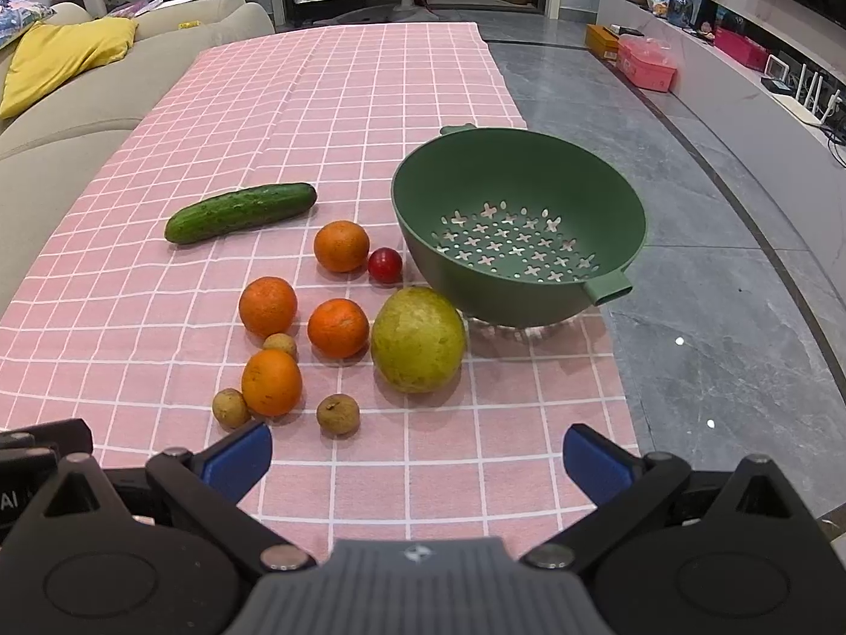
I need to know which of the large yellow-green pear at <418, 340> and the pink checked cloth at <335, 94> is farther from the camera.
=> Checking the large yellow-green pear at <418, 340> against the pink checked cloth at <335, 94>, the farther from the camera turns out to be the pink checked cloth.
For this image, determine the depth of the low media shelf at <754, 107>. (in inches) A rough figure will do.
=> The depth of the low media shelf at <754, 107> is 46 inches.
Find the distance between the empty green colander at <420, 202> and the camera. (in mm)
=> Seen from the camera, the empty green colander at <420, 202> lies at a depth of 382 millimetres.
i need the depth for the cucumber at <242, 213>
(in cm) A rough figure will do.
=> From the viewpoint of this photo, the cucumber at <242, 213> is 41 centimetres away.
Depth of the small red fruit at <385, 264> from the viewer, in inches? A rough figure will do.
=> The small red fruit at <385, 264> has a depth from the camera of 14 inches.
